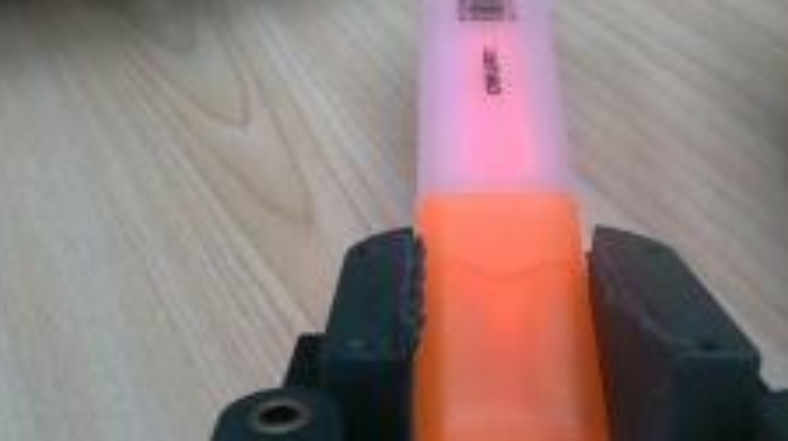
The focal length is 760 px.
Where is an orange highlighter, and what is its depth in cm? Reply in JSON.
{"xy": [509, 414], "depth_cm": 8.5}
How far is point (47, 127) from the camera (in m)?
0.203
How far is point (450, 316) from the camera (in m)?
0.092
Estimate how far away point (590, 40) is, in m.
0.194
